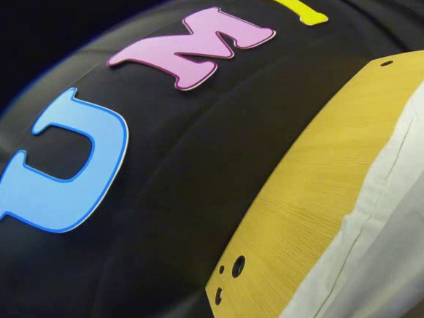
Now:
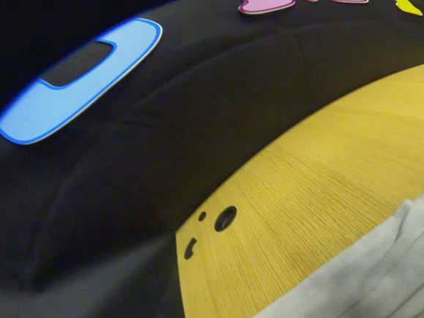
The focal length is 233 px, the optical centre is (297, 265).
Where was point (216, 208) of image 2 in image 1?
[230, 261]
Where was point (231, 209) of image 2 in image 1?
[241, 258]
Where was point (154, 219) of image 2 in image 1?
[186, 281]
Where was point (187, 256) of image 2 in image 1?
[218, 302]
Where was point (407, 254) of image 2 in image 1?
[350, 254]
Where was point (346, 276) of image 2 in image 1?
[318, 281]
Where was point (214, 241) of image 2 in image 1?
[234, 286]
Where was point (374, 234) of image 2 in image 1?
[330, 247]
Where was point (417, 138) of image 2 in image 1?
[352, 159]
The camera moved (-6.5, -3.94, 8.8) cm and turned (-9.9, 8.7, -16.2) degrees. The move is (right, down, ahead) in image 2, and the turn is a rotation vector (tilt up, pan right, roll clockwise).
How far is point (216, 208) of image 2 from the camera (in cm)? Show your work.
Match in image 1: (230, 261)
Lens distortion: too large to triangulate
Depth by eye ≈ 45.8 cm
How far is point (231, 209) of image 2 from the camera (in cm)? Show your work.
Match in image 1: (241, 258)
Lens distortion: too large to triangulate
Depth by eye ≈ 42.0 cm
